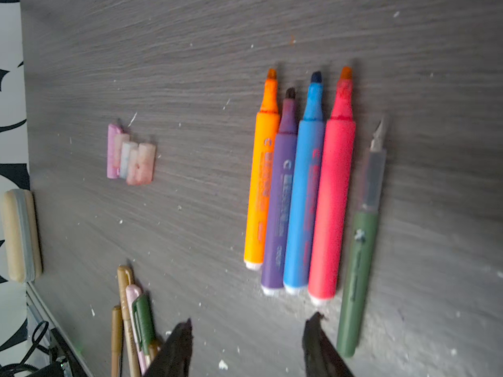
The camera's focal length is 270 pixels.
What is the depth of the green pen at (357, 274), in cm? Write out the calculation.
Actual size: about 12.3 cm
Endpoints: (347, 357), (378, 125)
Apparent size = sqrt((378 - 347)^2 + (357 - 125)^2) = 234 px
Depth = focal length * actual size / apparent size = 270 * 12.3 / 234 = 14.2 cm
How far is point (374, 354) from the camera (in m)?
0.15
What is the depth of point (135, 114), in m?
0.29
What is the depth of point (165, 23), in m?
0.24
